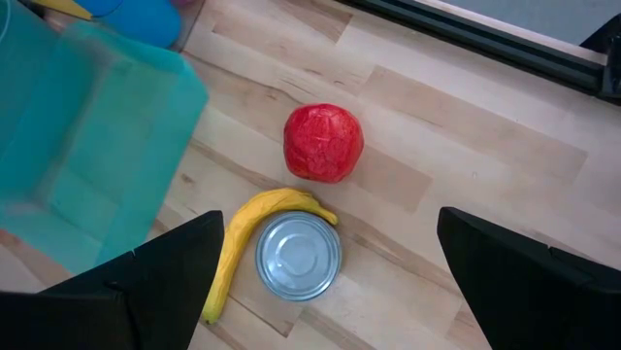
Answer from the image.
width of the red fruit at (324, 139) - 72 millimeters
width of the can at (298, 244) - 84 millimeters
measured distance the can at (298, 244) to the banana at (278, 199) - 49 millimeters
